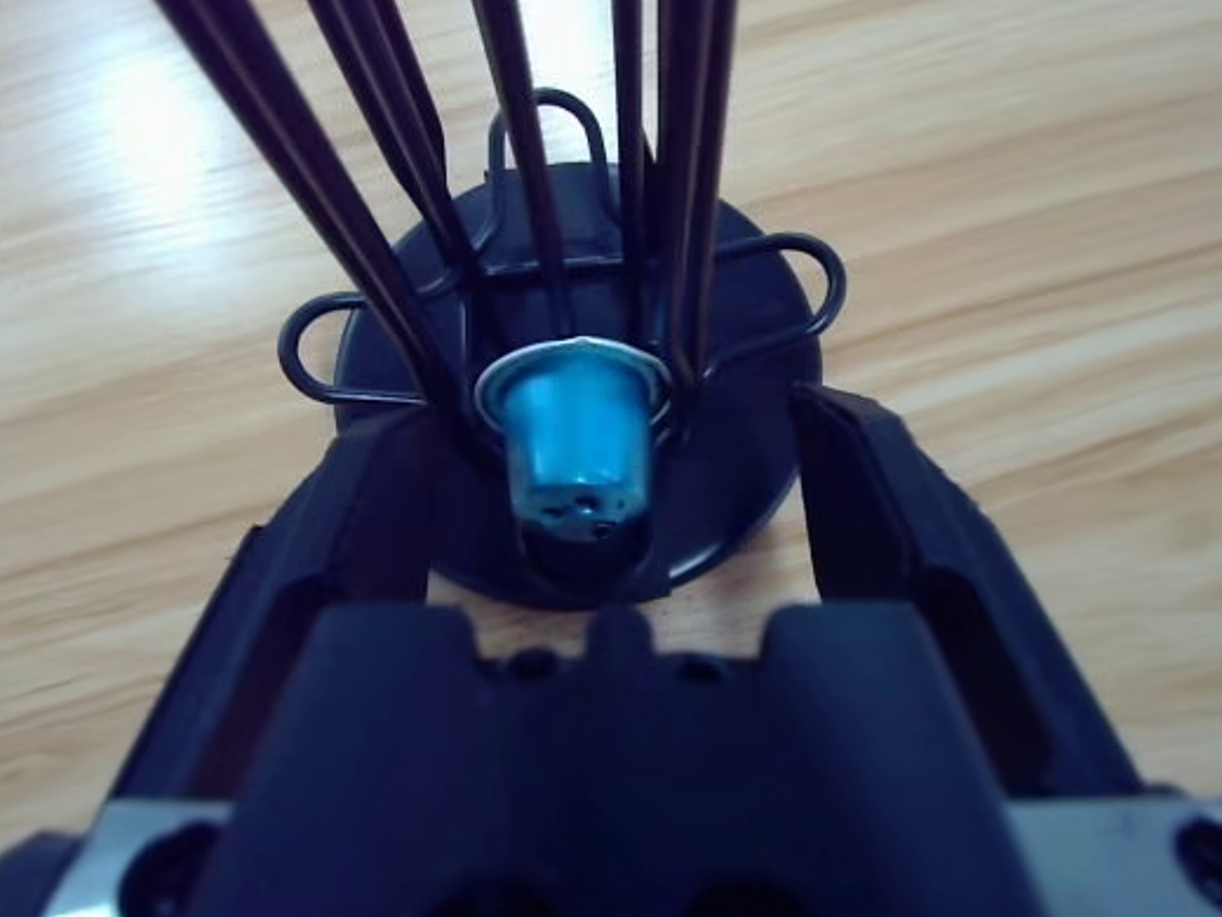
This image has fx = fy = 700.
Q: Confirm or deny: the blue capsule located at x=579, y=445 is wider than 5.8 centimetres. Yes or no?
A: no
